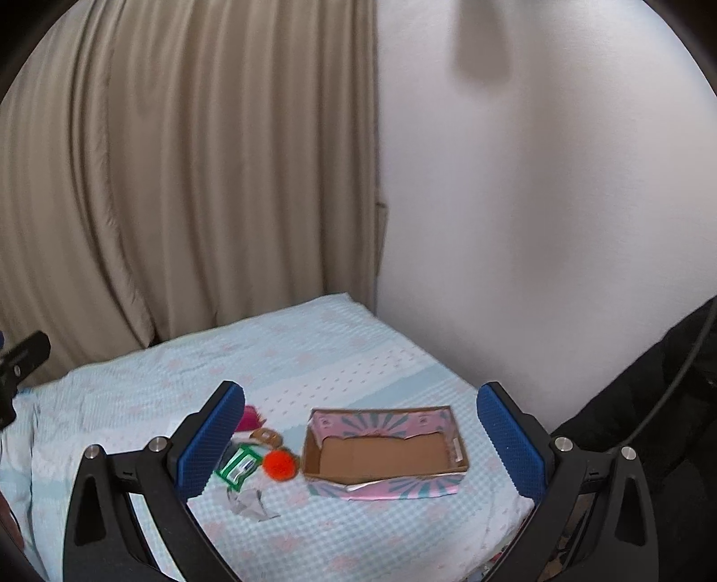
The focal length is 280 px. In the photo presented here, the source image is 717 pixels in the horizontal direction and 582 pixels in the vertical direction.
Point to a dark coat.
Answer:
(649, 403)

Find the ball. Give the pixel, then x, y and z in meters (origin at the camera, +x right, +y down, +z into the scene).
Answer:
(280, 464), at (-0.165, 0.337, 0.498)

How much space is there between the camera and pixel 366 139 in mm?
995

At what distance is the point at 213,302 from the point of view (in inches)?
41.88

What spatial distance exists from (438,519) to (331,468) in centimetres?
26.1

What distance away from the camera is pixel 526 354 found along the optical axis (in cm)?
70.5

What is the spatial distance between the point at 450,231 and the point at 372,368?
51.7 centimetres

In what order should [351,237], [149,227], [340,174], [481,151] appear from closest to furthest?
1. [481,151]
2. [149,227]
3. [340,174]
4. [351,237]

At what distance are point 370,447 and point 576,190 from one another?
79.0 cm

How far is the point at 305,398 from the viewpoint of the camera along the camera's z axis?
724 millimetres

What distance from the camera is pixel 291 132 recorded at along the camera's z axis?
880mm

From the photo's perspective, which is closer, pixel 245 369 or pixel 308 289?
pixel 245 369

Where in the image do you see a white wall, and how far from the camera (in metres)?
(537, 223), 0.584 metres

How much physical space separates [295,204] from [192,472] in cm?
108.5

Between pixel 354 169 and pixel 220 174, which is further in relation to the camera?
pixel 354 169

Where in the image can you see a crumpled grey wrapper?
(251, 506)

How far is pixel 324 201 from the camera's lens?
1113 mm

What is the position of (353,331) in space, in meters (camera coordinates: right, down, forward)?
(-0.019, 0.094, 1.000)

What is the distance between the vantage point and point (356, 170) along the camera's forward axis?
3.554 ft

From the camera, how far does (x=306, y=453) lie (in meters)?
0.48

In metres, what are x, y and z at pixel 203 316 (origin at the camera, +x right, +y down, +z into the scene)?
(-0.649, 0.044, 1.024)
